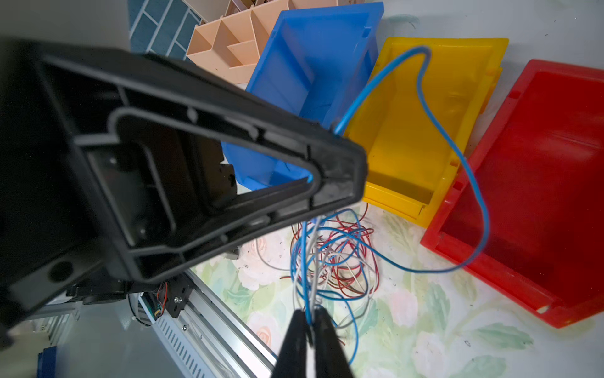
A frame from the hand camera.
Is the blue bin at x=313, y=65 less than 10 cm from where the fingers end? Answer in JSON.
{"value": false}
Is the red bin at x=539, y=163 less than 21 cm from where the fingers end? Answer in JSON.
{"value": false}
